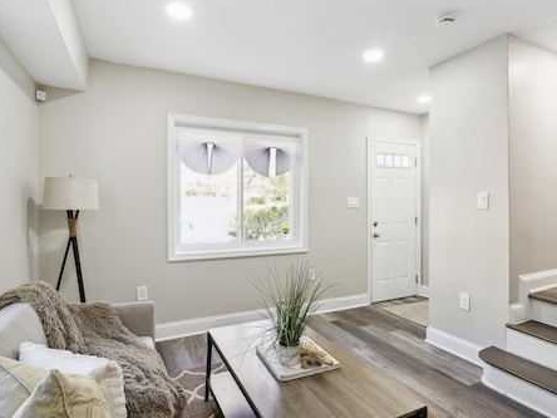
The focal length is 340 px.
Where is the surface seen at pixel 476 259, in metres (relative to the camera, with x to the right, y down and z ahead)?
(1.57, 0.40, 2.66)

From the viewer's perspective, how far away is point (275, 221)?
3.89 meters

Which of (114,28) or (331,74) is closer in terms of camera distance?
(114,28)

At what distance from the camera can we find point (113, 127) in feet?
10.1

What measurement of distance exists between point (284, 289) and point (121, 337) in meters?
1.95

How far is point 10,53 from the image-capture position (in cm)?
222

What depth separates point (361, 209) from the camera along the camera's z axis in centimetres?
419

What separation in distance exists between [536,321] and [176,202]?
124 inches

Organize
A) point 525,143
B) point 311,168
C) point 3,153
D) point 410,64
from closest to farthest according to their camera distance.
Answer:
1. point 3,153
2. point 525,143
3. point 410,64
4. point 311,168

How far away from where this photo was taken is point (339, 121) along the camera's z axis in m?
4.05

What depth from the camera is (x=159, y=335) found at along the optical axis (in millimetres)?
3228

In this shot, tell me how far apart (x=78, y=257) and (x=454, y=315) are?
3.10m

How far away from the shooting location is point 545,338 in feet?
7.21

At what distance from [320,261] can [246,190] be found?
118 centimetres

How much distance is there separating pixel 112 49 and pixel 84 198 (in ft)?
4.04

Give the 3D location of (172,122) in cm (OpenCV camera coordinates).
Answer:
(-98, -81, 327)

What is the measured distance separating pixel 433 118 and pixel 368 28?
3.55 ft

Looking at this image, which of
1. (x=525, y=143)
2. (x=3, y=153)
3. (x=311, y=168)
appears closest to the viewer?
(x=3, y=153)

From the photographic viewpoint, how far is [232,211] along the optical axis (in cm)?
368

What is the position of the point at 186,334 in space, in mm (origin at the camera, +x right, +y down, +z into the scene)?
(-858, 1180, 3319)

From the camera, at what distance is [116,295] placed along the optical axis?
3.09 m

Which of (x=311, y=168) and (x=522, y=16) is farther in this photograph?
(x=311, y=168)
